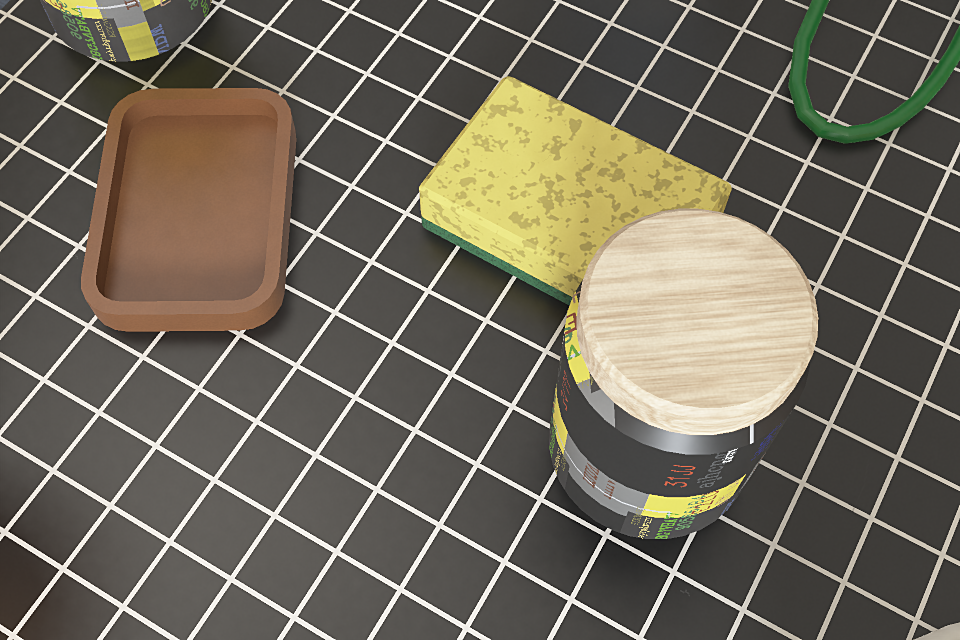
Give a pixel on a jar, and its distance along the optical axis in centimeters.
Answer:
(678, 370), 28.5 centimeters

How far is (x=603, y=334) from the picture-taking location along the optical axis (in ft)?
0.951

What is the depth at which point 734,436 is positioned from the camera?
11.64 inches

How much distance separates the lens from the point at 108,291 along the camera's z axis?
409 mm

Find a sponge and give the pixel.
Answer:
(551,187)

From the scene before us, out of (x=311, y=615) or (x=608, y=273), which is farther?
(x=311, y=615)

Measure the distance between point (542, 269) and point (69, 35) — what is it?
0.212 meters

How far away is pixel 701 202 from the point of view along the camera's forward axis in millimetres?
400

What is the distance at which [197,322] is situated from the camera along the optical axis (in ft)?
1.309

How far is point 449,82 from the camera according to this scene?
1.498 feet

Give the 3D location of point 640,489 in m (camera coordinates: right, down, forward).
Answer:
(0.046, 0.049, 0.326)

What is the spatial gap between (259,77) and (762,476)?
0.249m

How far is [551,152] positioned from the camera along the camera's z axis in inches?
16.12

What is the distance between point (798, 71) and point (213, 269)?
24.0cm

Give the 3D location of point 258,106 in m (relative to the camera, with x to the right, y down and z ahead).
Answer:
(-0.086, -0.083, 0.440)

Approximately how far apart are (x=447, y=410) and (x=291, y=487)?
2.31 inches

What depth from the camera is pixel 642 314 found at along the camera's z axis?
0.959 ft

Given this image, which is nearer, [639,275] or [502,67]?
[639,275]
